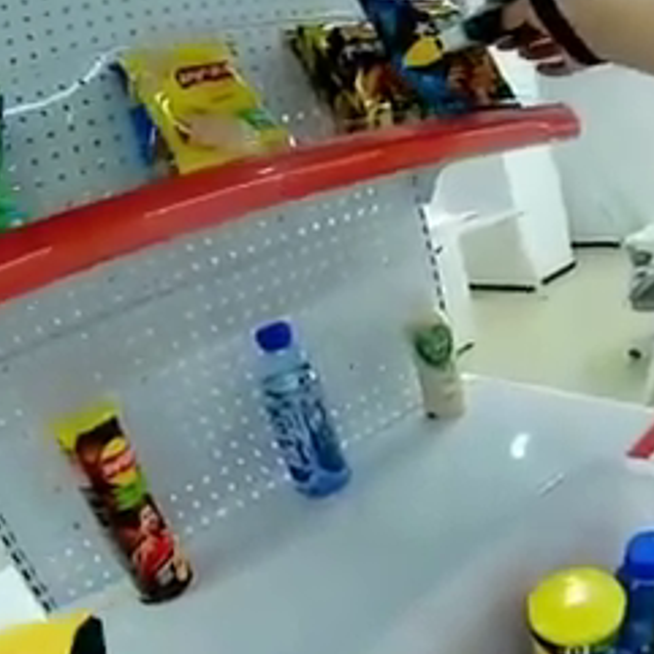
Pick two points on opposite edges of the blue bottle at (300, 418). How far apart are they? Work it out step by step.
Actual size ≈ 21.3 cm
Edge pixels: (268, 323), (326, 496)
Apparent size = √((326 - 268)² + (496 - 323)²) = 182 px
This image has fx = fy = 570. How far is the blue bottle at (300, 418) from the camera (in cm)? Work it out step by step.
Depth = focal length · actual size / apparent size = 570 · 21.3 / 182 = 66.7 cm
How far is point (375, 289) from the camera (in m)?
0.80
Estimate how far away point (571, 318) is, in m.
3.69
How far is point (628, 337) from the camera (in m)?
3.14
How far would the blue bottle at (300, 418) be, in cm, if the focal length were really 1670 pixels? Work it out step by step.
Depth = focal length · actual size / apparent size = 1670 · 21.3 / 182 = 195.4 cm
